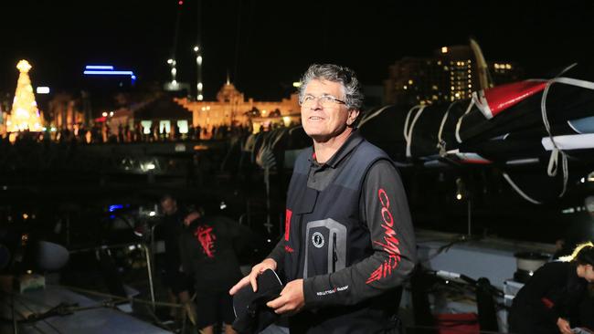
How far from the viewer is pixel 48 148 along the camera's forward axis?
2672 cm

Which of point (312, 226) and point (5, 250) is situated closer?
point (312, 226)

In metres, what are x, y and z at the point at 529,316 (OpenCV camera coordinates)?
(1.96, 1.26, 4.86)

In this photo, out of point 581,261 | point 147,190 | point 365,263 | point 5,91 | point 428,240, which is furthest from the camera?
point 5,91

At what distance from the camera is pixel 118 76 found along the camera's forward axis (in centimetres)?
761

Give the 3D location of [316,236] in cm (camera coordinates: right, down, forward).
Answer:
(7, 25, 207)

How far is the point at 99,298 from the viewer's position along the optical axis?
26.9 ft

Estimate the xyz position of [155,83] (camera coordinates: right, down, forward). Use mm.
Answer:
(-18497, -10954, 75375)

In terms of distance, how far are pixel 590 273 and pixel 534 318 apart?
0.63 meters

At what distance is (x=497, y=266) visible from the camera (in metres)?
7.01

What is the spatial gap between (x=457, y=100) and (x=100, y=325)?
4.51m

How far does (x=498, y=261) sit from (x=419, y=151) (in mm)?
1787

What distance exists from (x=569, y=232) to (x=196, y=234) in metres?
4.05

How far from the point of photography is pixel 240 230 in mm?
6684

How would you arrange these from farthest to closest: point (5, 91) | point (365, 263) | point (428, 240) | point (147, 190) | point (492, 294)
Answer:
point (5, 91), point (147, 190), point (428, 240), point (492, 294), point (365, 263)

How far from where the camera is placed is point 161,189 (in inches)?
547

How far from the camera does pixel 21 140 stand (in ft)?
87.0

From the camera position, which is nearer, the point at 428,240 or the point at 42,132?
the point at 428,240

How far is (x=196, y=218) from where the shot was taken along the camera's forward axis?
6688mm

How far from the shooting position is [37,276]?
7586 mm

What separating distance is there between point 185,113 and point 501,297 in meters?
55.2

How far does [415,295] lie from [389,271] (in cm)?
552
